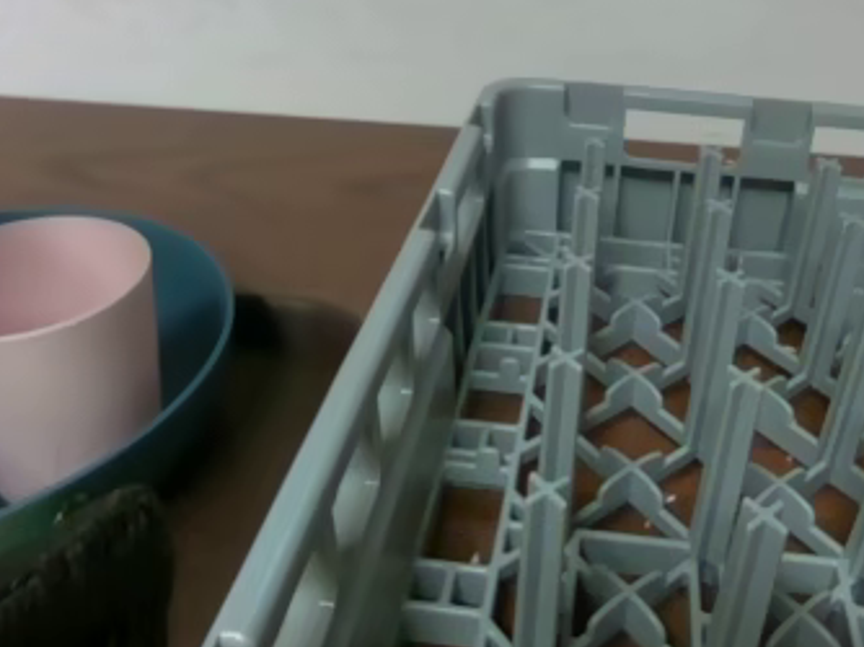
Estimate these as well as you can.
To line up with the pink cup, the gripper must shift left.
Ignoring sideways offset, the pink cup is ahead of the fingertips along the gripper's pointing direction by 0.141 m.
